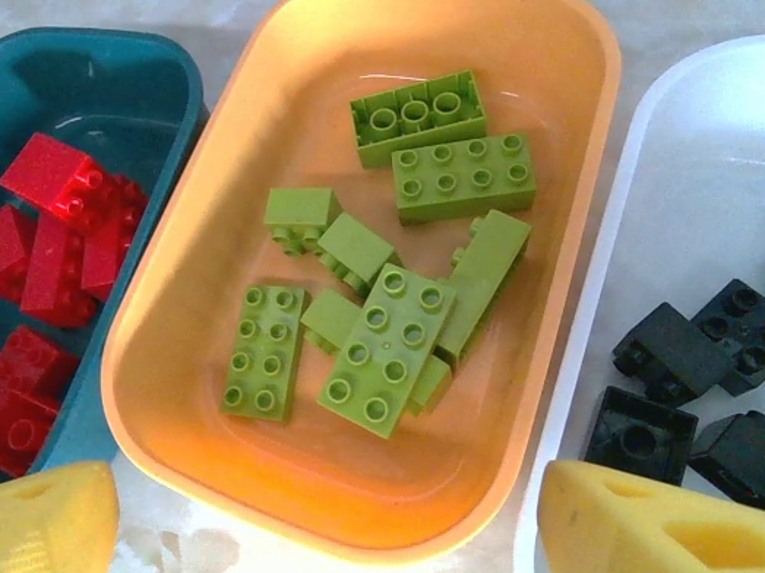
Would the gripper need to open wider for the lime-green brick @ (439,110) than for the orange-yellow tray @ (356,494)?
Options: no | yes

no

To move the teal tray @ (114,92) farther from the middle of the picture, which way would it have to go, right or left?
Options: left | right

left

